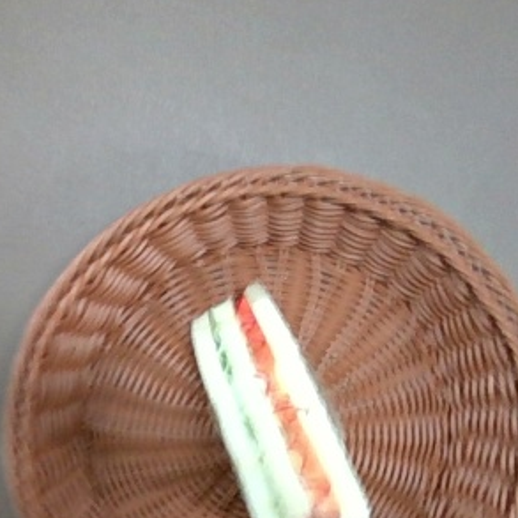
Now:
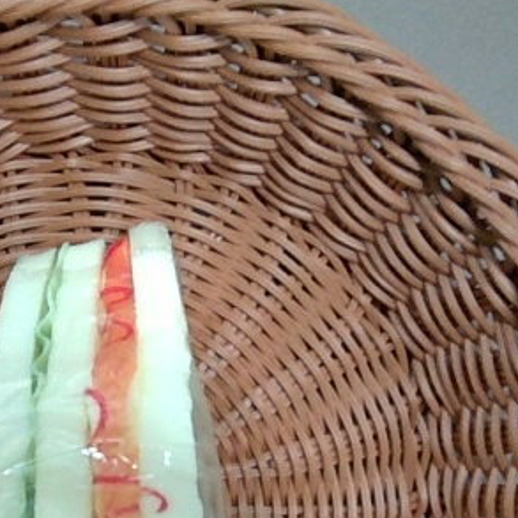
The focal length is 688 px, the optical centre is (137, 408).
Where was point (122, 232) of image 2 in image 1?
[235, 290]
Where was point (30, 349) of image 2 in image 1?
[219, 363]
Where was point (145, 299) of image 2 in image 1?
[265, 323]
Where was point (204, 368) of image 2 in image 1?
[301, 339]
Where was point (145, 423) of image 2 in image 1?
[287, 381]
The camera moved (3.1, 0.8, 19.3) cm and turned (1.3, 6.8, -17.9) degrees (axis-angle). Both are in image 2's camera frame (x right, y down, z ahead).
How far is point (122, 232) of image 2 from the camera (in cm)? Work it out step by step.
Match in image 1: (235, 290)
Lens distortion: small
With the camera's turn undone = (235, 290) rotated by (-1.3, -6.8, 17.9) degrees = (182, 330)
Shift in y = 330 - 232 = 98 px
Pixels from centre = 330 - 408 = -78 px
Depth = (focal length × move down - pixels from centre × move ahead) / shift = (688 × 0.8 - (-78) × 19.3) / 98 = (550.4 - (-1505.4)) / 98 = 2055.8 / 98 = 21.0 cm
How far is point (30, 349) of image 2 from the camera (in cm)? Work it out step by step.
Match in image 1: (219, 363)
Lens distortion: small
With the camera's turn undone = (219, 363) rotated by (-1.3, -6.8, 17.9) degrees = (146, 393)
Shift in x = 146 - 30 = 116 px
Pixels from centre = 146 - 137 = 9 px
Depth = (focal length × move right - pixels from centre × move ahead) / shift = (688 × 3.1 - 9 × 19.3) / 116 = (2132.8 - 173.7) / 116 = 1959.1 / 116 = 16.9 cm
